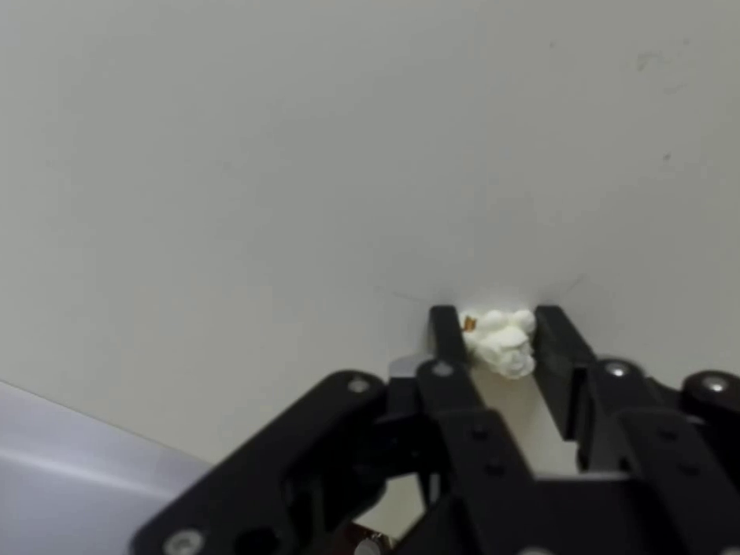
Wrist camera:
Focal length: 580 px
Input: Does the point at [127, 64] sit beyond the 0.1 meters mark from the camera? Write 1 for yes and 0 for no.
Output: 1
Input: Does the point at [478, 344] sit beyond the 0.076 meters mark from the camera? Write 1 for yes and 0 for no.
Output: 1
Input: Does the point at [209, 416] sit beyond the 0.08 meters mark from the camera? Write 1 for yes and 0 for no.
Output: 1
Input: Does the point at [530, 162] sit beyond the 0.2 meters mark from the camera? Write 1 for yes and 0 for no.
Output: 0
Input: Does the point at [530, 282] sit beyond the 0.07 meters mark from the camera? Write 1 for yes and 0 for no.
Output: 1
Input: Does the point at [530, 87] sit beyond the 0.24 meters mark from the camera? Write 1 for yes and 0 for no.
Output: 0
Input: Report the depth value at the point at [149, 109].
Output: 0.149 meters
